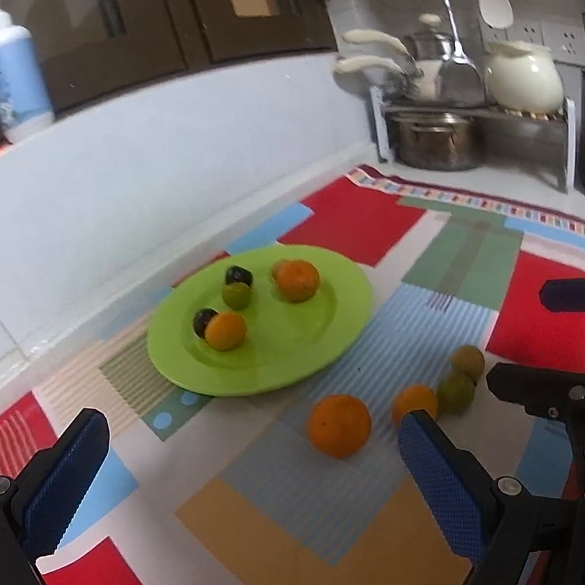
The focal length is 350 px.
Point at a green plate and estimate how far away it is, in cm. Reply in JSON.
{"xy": [293, 340], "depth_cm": 30.7}
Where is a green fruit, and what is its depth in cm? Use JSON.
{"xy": [456, 389], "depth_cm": 20.0}
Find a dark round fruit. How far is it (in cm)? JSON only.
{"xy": [205, 314], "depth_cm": 32.9}
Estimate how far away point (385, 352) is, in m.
0.27
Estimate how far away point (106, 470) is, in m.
0.24
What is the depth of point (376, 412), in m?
0.23
